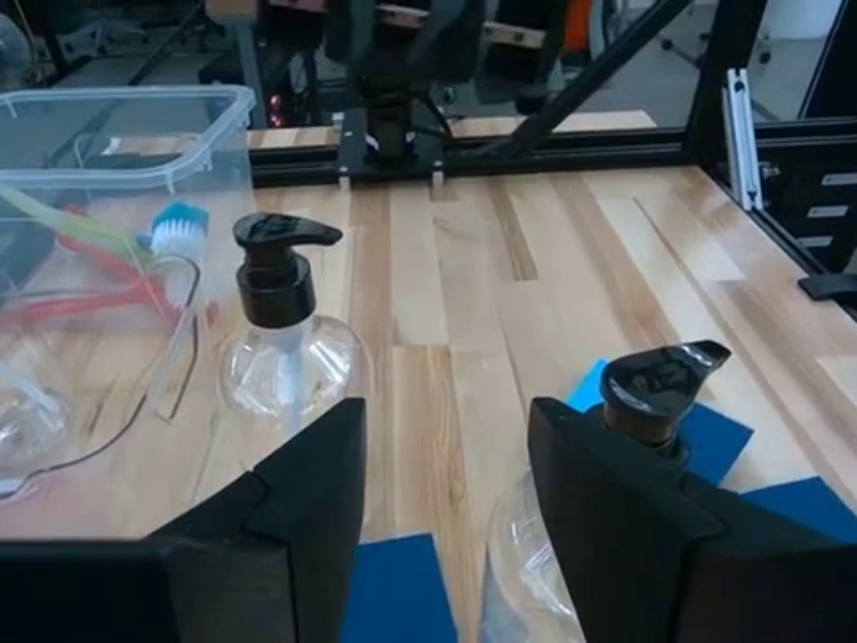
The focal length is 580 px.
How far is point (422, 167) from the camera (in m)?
0.637
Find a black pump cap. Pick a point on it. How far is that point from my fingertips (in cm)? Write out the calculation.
Where the fingertips would meet: at (452, 427), depth ≈ 11.0 cm
Black pump cap: at (274, 275), depth ≈ 23.5 cm
Ahead = object depth - fingertip depth = 23.5 - 11.0 = 12.5 cm
Right of the fingertips ≈ -6.1 cm
Down from the fingertips ≈ -3.9 cm
Distance = sqrt(ahead^2 + right^2 + down^2) = sqrt(12.5^2 + (-6.1)^2 + (-3.9)^2) = 14.4 cm
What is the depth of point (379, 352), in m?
0.434
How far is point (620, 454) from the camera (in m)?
0.080
